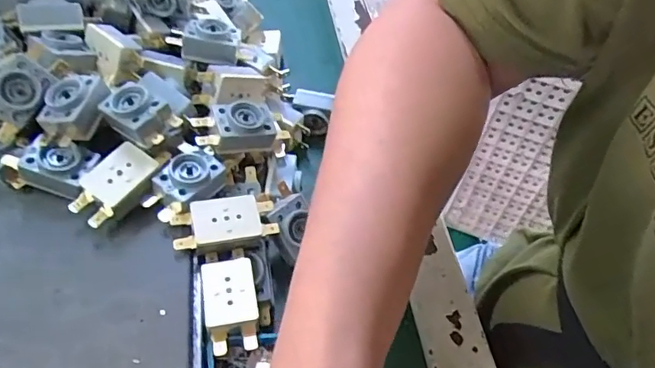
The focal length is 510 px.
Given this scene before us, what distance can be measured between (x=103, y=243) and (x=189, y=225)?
0.049m

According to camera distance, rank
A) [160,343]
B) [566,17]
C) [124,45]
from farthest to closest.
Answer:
[124,45] > [160,343] > [566,17]

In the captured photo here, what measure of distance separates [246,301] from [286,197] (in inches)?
2.97

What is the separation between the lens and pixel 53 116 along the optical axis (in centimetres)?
29.7

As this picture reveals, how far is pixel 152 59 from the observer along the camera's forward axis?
35.0 cm

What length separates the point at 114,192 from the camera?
0.289m

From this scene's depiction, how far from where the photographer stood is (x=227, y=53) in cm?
35.4

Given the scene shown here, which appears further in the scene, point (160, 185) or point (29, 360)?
point (160, 185)

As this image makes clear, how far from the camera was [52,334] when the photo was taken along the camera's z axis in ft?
0.845

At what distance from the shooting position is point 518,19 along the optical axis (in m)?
0.242

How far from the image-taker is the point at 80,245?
0.946 ft

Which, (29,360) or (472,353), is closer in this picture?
(29,360)

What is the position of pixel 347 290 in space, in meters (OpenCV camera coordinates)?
(0.007, 0.037, 0.176)

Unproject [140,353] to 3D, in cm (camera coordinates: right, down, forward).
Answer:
(-9.3, 8.4, 25.5)

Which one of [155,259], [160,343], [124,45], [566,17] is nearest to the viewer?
[566,17]

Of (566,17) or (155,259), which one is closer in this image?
(566,17)

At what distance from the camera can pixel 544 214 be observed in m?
0.629

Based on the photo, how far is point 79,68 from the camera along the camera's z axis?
0.325 meters

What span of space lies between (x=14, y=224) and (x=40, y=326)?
7.1cm

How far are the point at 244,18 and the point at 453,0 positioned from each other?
0.220 meters

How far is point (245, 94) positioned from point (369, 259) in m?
0.194

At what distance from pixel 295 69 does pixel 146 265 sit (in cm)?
25.0

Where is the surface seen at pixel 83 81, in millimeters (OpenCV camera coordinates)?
(-146, -62, 307)
